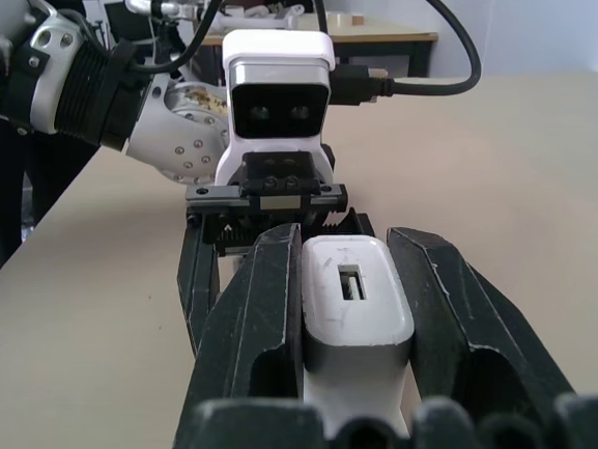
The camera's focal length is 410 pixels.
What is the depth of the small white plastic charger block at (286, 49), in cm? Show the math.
Physical span ~ 4.5 cm
Edges: (223, 51), (333, 48)
Apparent span = sqrt((333 - 223)**2 + (51 - 48)**2) = 110 px
Distance = focal length * physical span / apparent span = 410 * 4.5 / 110 = 16.8 cm
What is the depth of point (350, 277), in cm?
9.2
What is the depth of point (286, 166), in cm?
19.4
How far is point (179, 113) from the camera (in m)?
0.238
